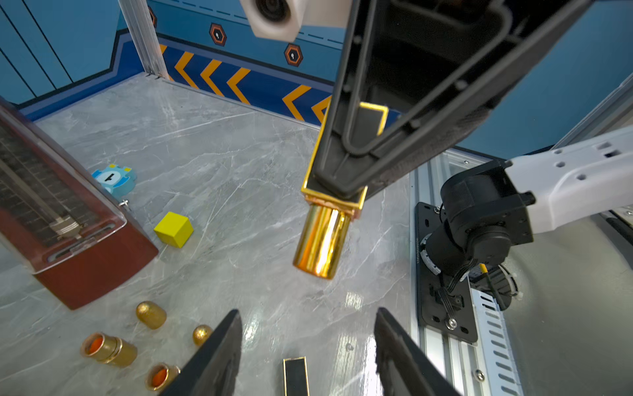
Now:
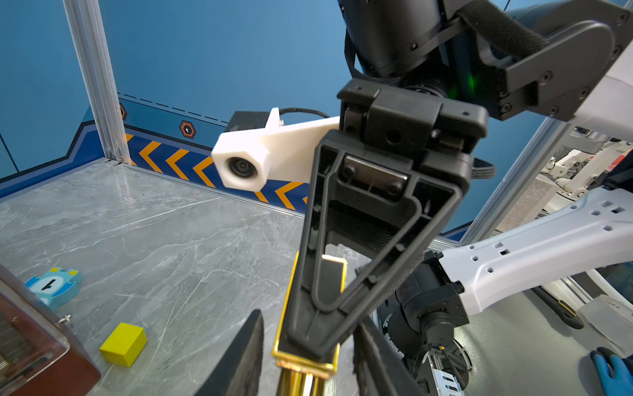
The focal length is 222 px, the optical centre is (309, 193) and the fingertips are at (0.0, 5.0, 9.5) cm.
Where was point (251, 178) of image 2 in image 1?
[283, 21]
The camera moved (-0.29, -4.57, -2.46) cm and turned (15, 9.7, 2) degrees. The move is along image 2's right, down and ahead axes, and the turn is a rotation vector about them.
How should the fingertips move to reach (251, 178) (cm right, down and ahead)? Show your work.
Match in image 1: (283, 21)
Lens distortion: small, but non-square pixels can throw off triangulation
Estimated depth: about 15.7 cm
Right of the camera = (x - centre x) * depth / focal length = (251 - 309) * 15.7 / 222 = -4.1 cm
Down from the camera = (y - centre y) * depth / focal length = (178 - 193) * 15.7 / 222 = -1.1 cm
Offset = (right, down, depth) - fingertips = (-4.1, -1.1, 15.7) - (0.0, 5.0, 9.5) = (-4.1, -6.1, 6.2) cm
Between the fingers? no
